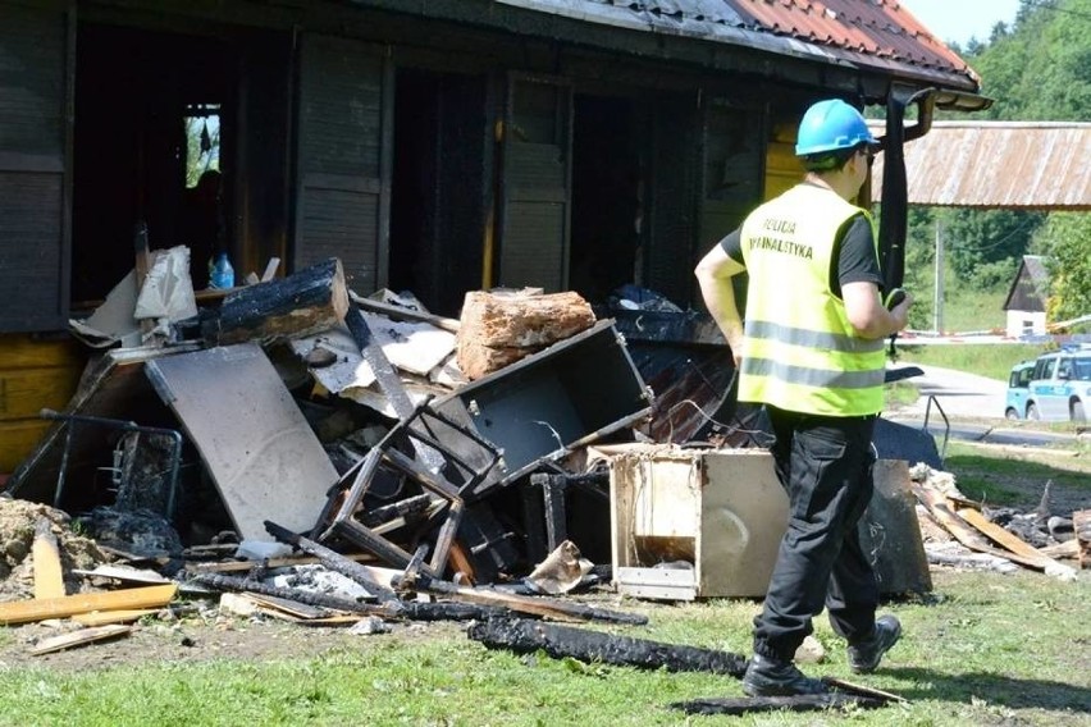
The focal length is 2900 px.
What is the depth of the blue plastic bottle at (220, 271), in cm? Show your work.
Opposite edges: (222, 252), (222, 290)
True span ~ 24.7 cm
Apparent span = 290 - 252 = 38 px
Depth = focal length * true span / apparent span = 2900 * 24.7 / 38 = 1885.0 cm
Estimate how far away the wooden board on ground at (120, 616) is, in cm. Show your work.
Opposite edges: (71, 619), (157, 612)
True span ~ 37.3 cm
Apparent span = sqrt((157 - 71)**2 + (619 - 612)**2) = 86 px
Depth = focal length * true span / apparent span = 2900 * 37.3 / 86 = 1257.8 cm
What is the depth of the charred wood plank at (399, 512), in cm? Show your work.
Opposite edges: (360, 521), (431, 500)
True span ~ 38.6 cm
Apparent span = sqrt((431 - 360)**2 + (521 - 500)**2) = 74 px
Depth = focal length * true span / apparent span = 2900 * 38.6 / 74 = 1512.7 cm
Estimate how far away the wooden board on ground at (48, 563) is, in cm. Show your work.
Opposite edges: (44, 517), (50, 598)
True span ~ 36.7 cm
Apparent span = sqrt((50 - 44)**2 + (598 - 517)**2) = 81 px
Depth = focal length * true span / apparent span = 2900 * 36.7 / 81 = 1314.0 cm
